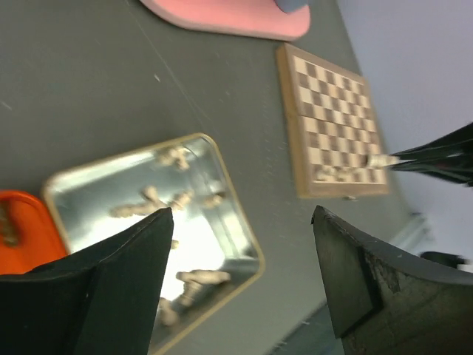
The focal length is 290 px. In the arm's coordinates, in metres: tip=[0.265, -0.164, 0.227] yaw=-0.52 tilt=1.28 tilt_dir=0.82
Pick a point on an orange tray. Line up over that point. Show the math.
Orange tray: pixel (40, 245)
Where the gripper would land: (125, 245)
Error right in the picture: about -0.077 m
Error up in the picture: about -0.006 m
Picture right, in the arm's axes = (cos(yaw), sin(yaw)) = (cos(-0.52), sin(-0.52)) = (0.868, -0.497)
Picture up, in the arm's axes = (-sin(yaw), cos(yaw)) = (0.497, 0.868)
Move = error right * picture right + error up * picture up = -0.077 * (0.868, -0.497) + (-0.006) * (0.497, 0.868) = (-0.070, 0.033) m
Goal = tip + move = (0.265, -0.164) + (-0.070, 0.033) = (0.195, -0.131) m
Length of the move = sqrt((-0.070)^2 + 0.033^2) = 0.077 m
Lined up before the move (within 0.02 m)? 0.077 >= 0.02, so no
